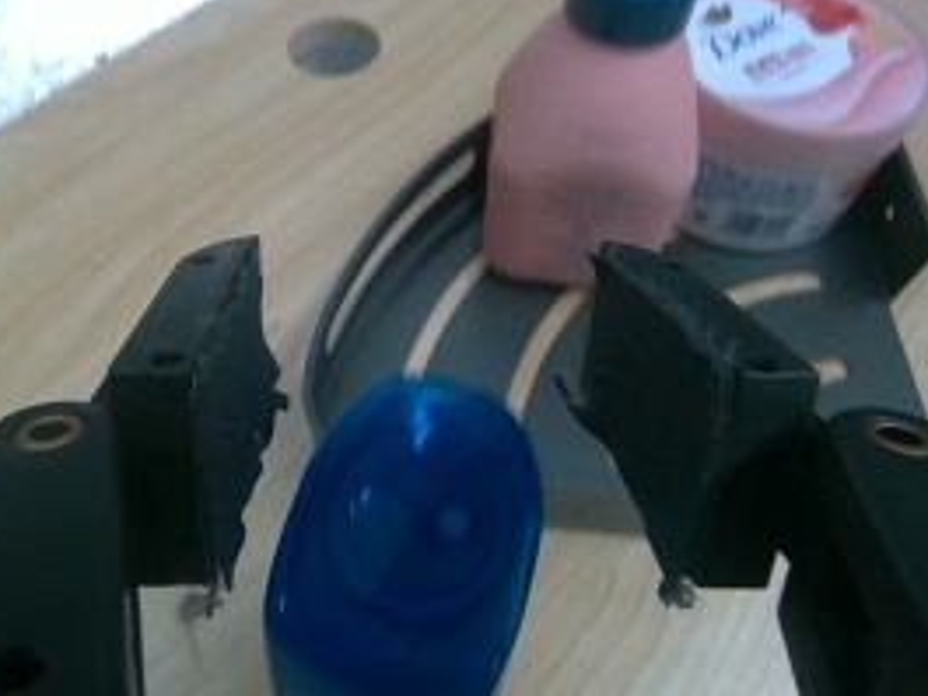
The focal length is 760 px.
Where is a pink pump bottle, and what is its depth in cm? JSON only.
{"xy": [590, 162], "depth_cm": 24.7}
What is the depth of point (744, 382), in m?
0.073
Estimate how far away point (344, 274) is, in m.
0.279
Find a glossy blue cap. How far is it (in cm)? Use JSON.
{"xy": [404, 557], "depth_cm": 9.5}
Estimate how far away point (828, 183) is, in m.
0.282
